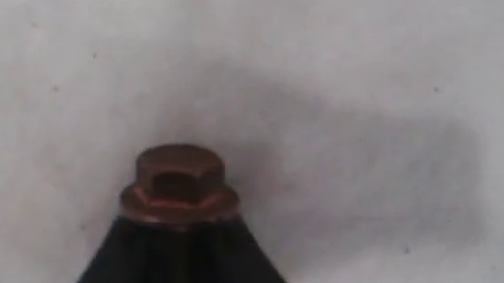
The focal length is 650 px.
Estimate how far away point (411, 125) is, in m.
0.123
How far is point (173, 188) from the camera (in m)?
0.109
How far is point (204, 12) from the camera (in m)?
0.118
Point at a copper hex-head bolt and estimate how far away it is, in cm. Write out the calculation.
Position in the image: (179, 191)
Edge pixels: (129, 186), (228, 186)
Apparent span = 228 − 129 = 99 px
Physical span ≈ 1.7 cm
Depth = focal length × physical span / apparent span = 650 × 1.7 / 99 = 11.2 cm
